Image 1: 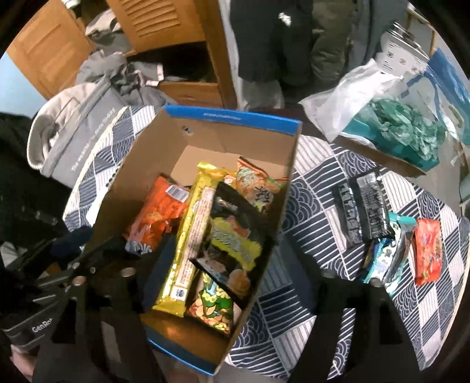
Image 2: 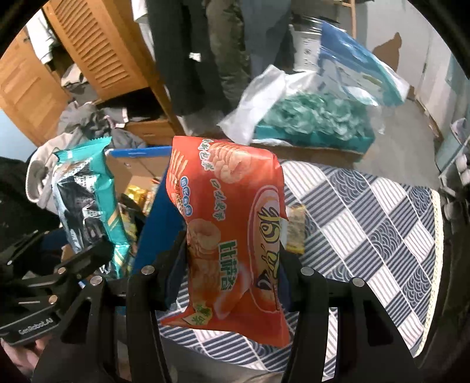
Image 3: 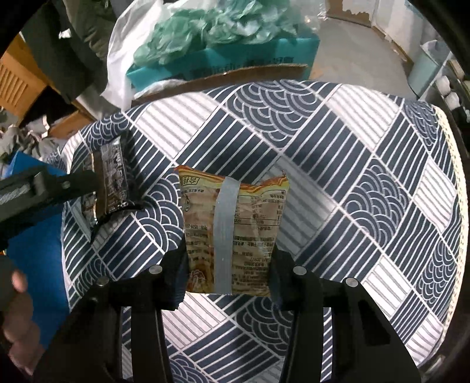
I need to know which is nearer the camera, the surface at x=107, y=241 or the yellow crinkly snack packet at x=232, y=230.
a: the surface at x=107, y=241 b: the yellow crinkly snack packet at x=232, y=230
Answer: b: the yellow crinkly snack packet at x=232, y=230
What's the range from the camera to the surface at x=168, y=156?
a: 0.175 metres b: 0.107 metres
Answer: a: 0.175 metres
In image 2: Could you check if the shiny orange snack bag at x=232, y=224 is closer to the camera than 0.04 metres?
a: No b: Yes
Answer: a: No
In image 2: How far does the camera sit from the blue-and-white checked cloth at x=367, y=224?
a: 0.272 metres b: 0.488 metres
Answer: a: 0.272 metres
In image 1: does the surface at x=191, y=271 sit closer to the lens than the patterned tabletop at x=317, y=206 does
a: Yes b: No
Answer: a: Yes
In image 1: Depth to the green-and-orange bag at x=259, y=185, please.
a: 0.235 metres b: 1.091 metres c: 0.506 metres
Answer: a: 0.235 metres
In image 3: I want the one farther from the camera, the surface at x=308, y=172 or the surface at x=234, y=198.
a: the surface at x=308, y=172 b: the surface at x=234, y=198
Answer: a: the surface at x=308, y=172
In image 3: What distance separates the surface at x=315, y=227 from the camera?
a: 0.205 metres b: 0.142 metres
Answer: b: 0.142 metres
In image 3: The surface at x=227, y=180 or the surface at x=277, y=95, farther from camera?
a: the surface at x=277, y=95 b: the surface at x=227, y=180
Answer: a: the surface at x=277, y=95
